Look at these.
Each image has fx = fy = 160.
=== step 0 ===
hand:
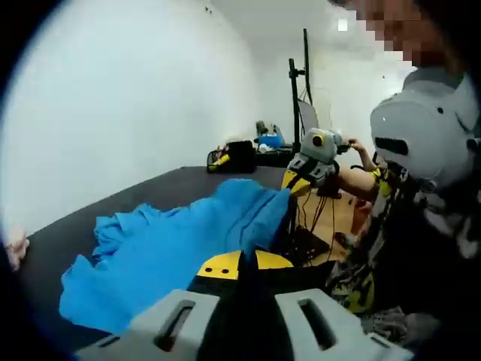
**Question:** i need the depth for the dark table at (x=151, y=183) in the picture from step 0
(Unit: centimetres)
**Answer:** approximately 63.7 cm

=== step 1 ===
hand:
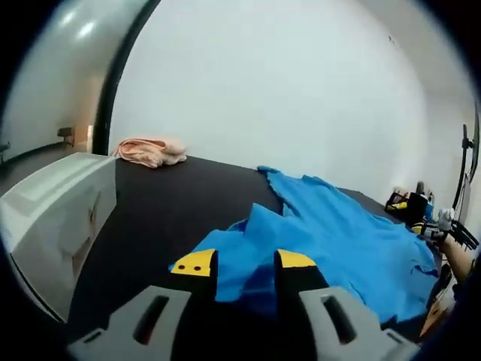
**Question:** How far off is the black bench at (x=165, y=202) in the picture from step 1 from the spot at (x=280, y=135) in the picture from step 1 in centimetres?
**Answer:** approximately 51.6 cm

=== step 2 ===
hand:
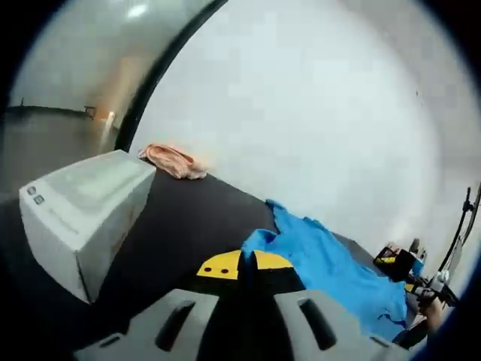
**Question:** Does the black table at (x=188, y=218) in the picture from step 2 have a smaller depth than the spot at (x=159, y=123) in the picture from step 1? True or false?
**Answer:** true

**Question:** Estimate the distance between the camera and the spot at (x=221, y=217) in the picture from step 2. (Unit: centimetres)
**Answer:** approximately 32.0 cm

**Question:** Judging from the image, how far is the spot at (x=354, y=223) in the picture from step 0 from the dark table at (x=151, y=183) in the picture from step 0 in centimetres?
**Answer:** approximately 132.3 cm

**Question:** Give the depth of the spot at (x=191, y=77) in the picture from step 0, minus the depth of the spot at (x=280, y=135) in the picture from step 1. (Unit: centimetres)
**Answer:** 29.5 cm

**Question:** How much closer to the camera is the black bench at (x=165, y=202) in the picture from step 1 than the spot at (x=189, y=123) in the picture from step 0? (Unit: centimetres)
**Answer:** 76.1 cm

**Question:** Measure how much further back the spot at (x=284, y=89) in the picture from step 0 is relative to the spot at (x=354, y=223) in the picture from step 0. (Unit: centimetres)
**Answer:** approximately 119.7 cm

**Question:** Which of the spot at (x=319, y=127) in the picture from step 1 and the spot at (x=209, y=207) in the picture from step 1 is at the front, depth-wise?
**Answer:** the spot at (x=209, y=207) in the picture from step 1

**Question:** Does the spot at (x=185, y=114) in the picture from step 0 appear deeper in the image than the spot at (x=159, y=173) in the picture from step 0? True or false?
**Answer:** true

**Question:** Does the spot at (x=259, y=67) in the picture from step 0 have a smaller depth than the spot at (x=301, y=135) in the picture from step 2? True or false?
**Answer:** false

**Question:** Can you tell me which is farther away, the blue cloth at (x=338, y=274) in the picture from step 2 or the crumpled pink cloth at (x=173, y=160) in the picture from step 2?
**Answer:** the crumpled pink cloth

